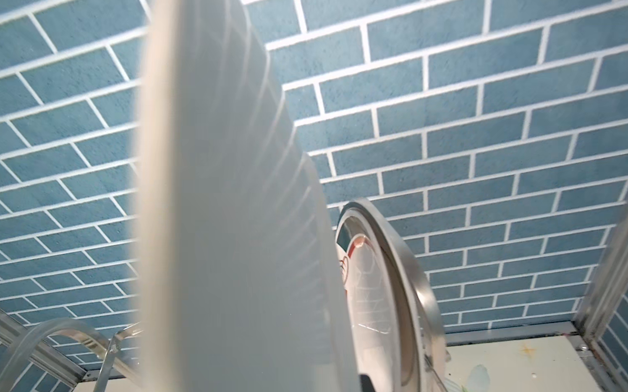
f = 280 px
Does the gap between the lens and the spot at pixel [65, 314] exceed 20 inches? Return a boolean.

True

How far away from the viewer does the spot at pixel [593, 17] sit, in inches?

11.4

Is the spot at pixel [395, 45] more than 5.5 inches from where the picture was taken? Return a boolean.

True

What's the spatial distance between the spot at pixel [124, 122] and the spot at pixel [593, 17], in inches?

21.7

